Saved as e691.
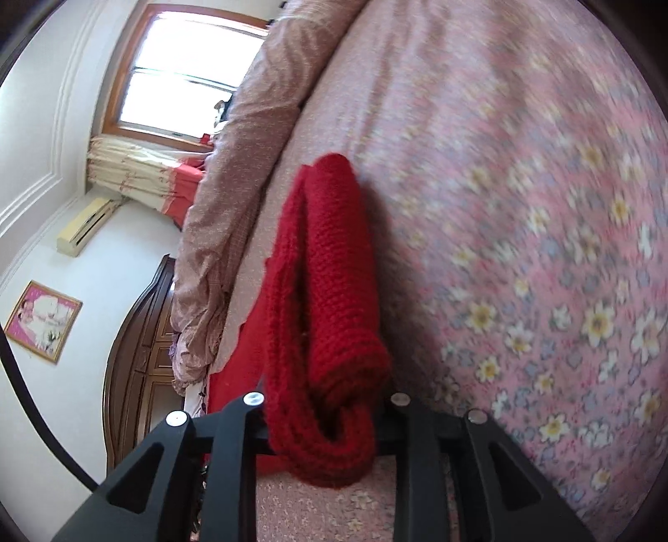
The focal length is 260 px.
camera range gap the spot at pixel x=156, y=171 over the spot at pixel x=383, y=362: 193.5 centimetres
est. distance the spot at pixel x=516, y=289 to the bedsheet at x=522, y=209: 2.7 centimetres
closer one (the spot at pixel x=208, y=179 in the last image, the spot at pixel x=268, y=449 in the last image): The spot at pixel x=268, y=449 in the last image
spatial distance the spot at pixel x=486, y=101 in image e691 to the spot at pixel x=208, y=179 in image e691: 57.8 centimetres
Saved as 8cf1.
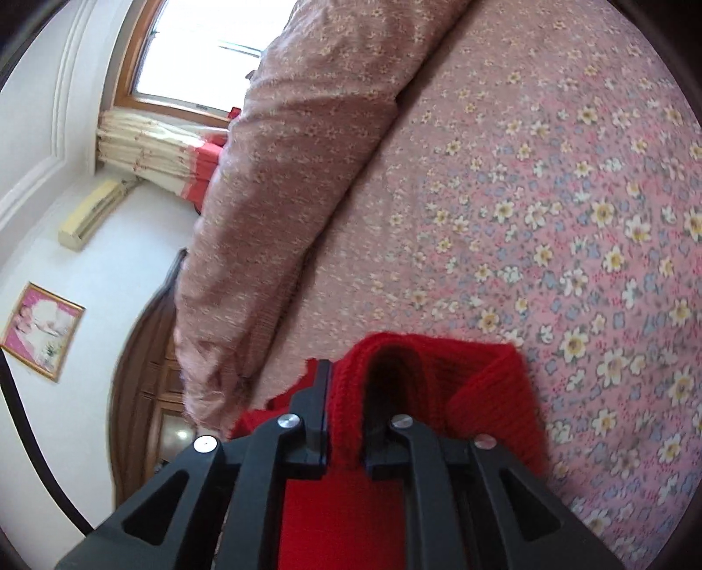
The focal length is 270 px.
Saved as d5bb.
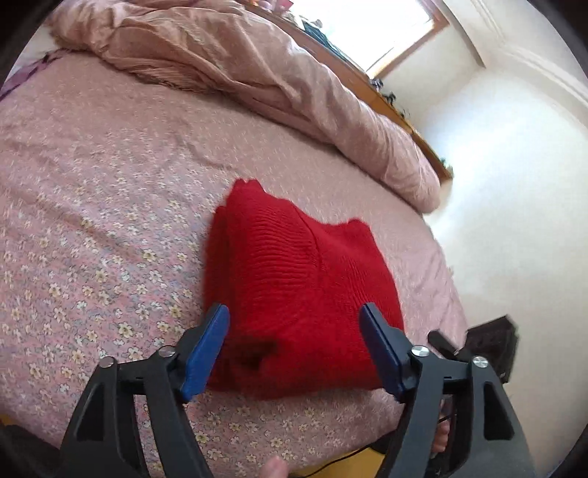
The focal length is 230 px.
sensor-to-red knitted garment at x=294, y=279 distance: 16.6 centimetres
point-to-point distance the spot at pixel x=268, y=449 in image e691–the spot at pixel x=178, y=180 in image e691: 273.1 centimetres
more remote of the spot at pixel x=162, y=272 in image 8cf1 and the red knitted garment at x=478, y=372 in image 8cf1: The spot at pixel x=162, y=272 in image 8cf1
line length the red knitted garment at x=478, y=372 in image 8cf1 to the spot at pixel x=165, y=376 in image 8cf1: 163.6 centimetres
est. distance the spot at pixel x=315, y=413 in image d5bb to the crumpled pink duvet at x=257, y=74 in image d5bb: 56.2 centimetres
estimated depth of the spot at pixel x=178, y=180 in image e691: 211.8 centimetres
